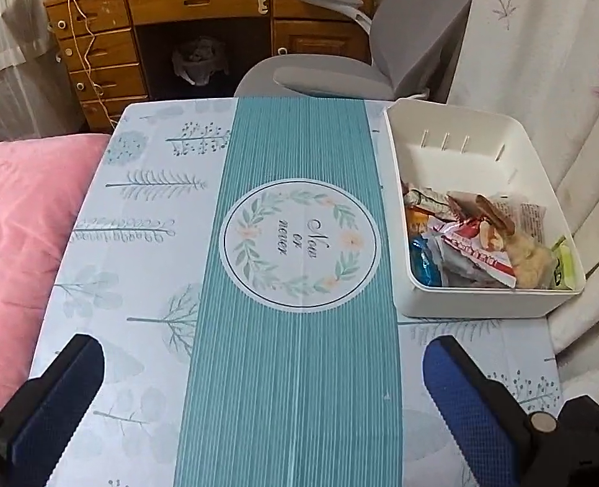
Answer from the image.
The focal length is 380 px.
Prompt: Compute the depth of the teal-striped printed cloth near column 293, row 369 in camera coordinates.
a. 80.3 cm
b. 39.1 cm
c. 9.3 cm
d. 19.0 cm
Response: b. 39.1 cm

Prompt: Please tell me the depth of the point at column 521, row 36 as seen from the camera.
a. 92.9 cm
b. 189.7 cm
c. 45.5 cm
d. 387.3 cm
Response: c. 45.5 cm

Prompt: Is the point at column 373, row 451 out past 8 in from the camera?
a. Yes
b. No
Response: a. Yes

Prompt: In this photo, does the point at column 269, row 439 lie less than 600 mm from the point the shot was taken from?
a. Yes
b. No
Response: a. Yes

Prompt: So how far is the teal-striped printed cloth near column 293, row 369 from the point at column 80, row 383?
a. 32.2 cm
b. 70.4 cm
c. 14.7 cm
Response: a. 32.2 cm

